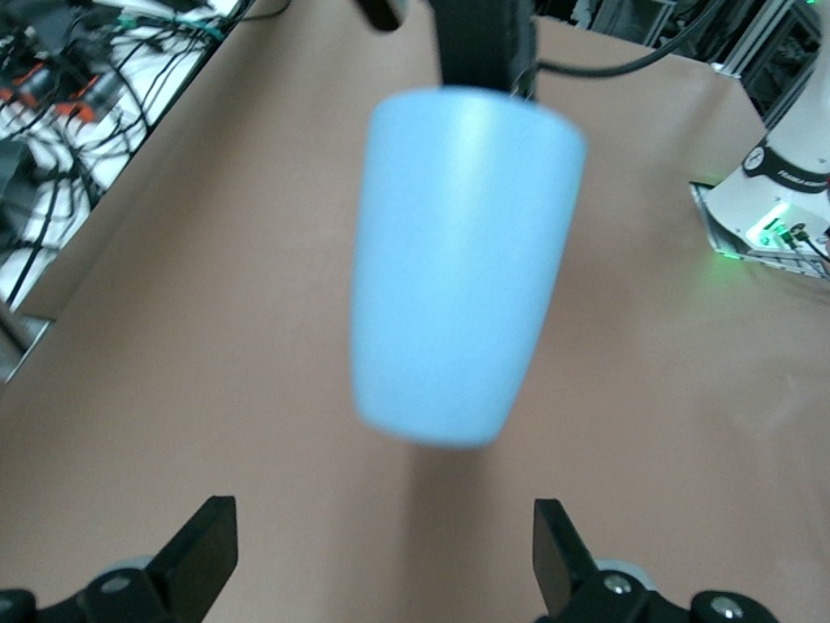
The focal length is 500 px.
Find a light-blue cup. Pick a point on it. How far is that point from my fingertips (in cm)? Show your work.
Where the fingertips would meet: at (387, 507), depth ≈ 16.4 cm
Light-blue cup: at (474, 169), depth ≈ 14.0 cm
Ahead = object depth - fingertip depth = 14.0 - 16.4 = -2.4 cm
Right of the fingertips ≈ 2.6 cm
Down from the fingertips ≈ -10.3 cm
Total distance = sqrt(ahead^2 + right^2 + down^2) = sqrt((-2.4)^2 + 2.6^2 + (-10.3)^2) = 10.9 cm
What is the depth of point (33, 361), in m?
0.512
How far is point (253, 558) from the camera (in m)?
0.448
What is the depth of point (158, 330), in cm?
56.0
